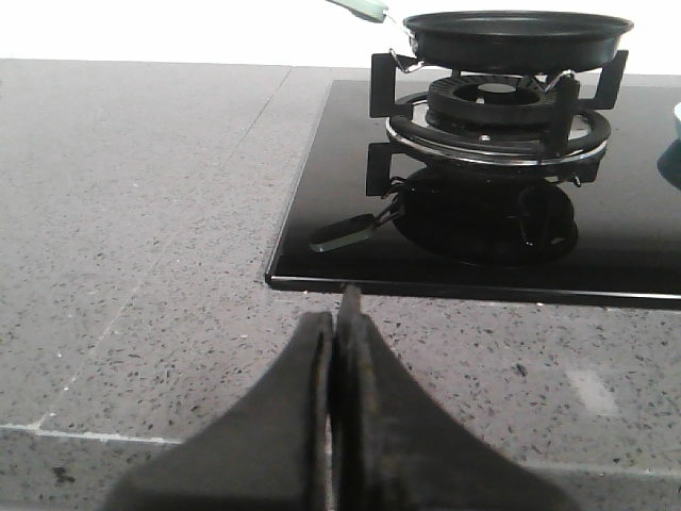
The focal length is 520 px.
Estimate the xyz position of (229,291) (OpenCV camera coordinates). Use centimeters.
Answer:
(-5.2, 2.8, 24.4)

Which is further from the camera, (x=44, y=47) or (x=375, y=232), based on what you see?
(x=44, y=47)

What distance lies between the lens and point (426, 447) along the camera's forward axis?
0.219ft

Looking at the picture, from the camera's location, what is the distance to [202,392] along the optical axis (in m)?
0.19

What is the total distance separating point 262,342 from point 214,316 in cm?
2.8

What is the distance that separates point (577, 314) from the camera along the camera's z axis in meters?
0.23

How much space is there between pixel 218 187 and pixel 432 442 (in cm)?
30.1

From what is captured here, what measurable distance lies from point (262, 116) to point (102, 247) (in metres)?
0.25

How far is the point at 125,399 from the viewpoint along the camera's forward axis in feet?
0.61

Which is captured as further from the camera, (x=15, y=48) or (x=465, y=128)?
(x=15, y=48)

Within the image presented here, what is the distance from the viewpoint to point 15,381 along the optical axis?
193 mm

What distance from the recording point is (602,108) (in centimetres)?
45.7

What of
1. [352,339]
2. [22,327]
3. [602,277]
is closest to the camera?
[352,339]

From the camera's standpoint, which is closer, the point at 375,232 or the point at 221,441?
the point at 221,441

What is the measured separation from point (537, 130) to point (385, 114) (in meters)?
0.12

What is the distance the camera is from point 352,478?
0.08m

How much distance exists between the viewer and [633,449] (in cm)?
16.8

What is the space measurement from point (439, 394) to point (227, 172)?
0.784 feet

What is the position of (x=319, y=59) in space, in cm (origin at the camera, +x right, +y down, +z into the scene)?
(-2.9, -22.9, 69.4)

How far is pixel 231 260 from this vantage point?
0.879ft

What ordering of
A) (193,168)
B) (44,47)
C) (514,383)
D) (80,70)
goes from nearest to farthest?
(514,383)
(193,168)
(80,70)
(44,47)

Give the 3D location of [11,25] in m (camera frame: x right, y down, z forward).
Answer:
(-0.435, -0.273, 0.692)

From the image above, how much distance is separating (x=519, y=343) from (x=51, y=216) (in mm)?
267
